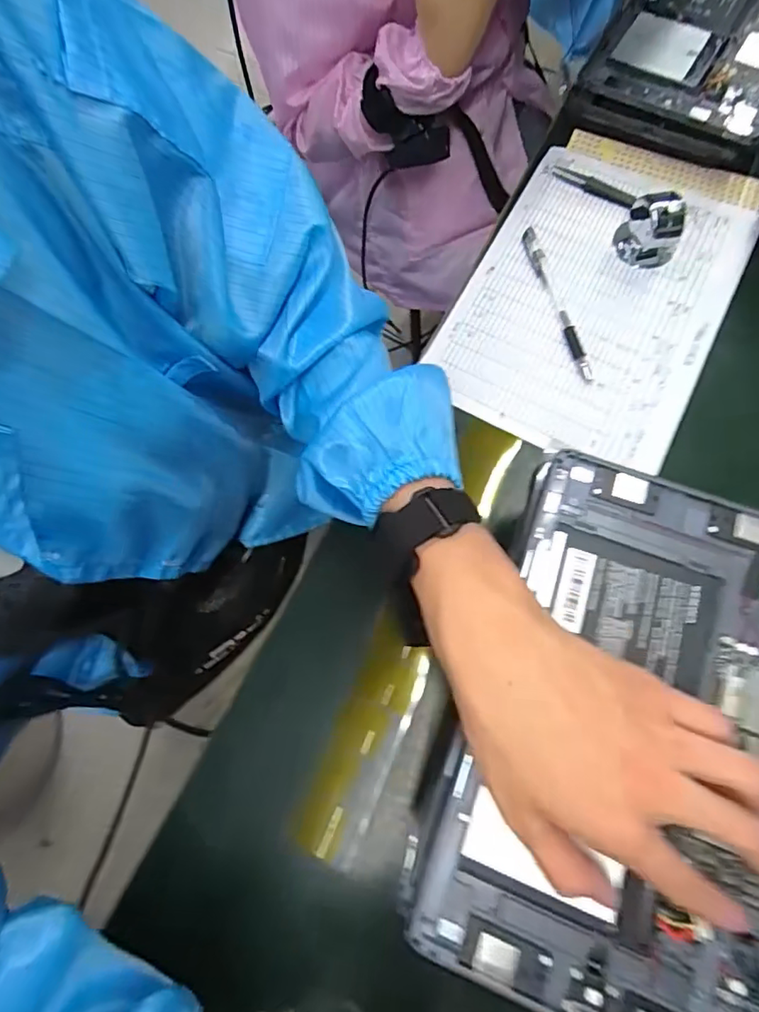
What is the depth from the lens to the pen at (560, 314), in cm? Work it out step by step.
Edge pixels: (524, 230), (589, 384)
Actual size across the view ≈ 14.8 cm
Apparent size = √((589 - 524)² + (384 - 230)²) = 167 px
Focal length ≈ 550 px
Distance from the camera = focal length · actual size / apparent size = 550 · 14.8 / 167 = 48.7 cm
